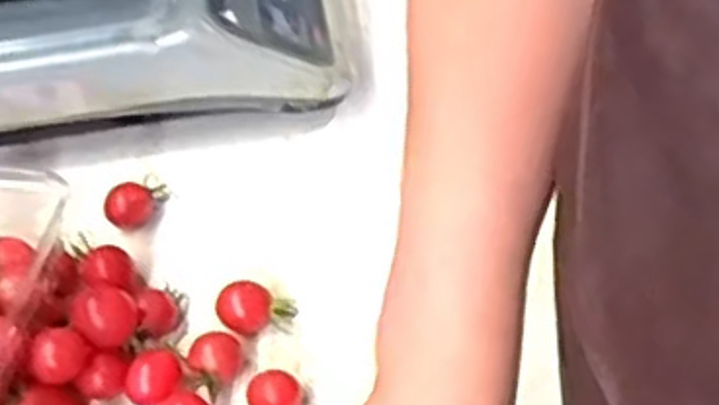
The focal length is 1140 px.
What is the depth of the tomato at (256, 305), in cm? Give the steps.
Opposite edges: (215, 309), (297, 309)
Real span: about 4.4 cm
Apparent span = 297 - 215 = 82 px
Depth = focal length * real span / apparent span = 1140 * 4.4 / 82 = 61.2 cm
